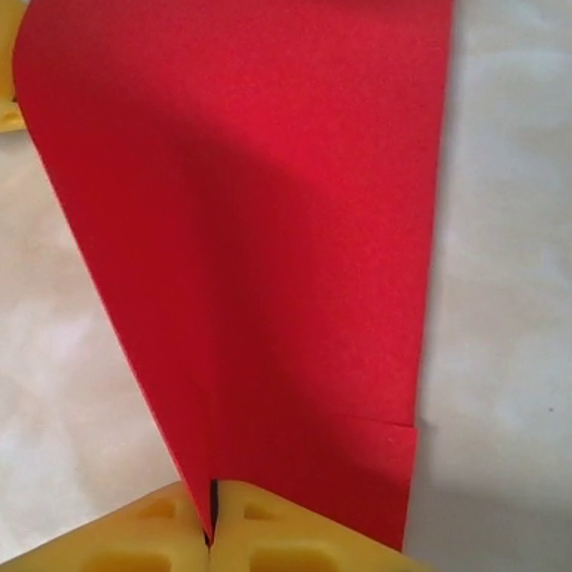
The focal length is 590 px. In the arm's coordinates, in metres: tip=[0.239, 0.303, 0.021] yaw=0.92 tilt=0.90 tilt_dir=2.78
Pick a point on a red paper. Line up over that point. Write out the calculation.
Red paper: at (235, 137)
Going straight down, the gripper lands at: (234, 516)
Error right in the image: about 0.005 m
Error up in the image: about 0.076 m
Image right, in the arm's axes = (cos(yaw), sin(yaw)) = (cos(0.92), sin(0.92)) = (0.606, 0.796)
Image up, in the arm's axes = (-sin(yaw), cos(yaw)) = (-0.796, 0.606)
Move = error right * image right + error up * image up = 0.005 * (0.606, 0.796) + 0.076 * (-0.796, 0.606) = (-0.057, 0.050) m
Target = tip + move = (0.239, 0.303) + (-0.057, 0.050) = (0.182, 0.353) m
Distance to move = sqrt((-0.057)^2 + 0.050^2) = 0.076 m
Lined up before the move (within 0.02 m)? 0.076 >= 0.02, so no
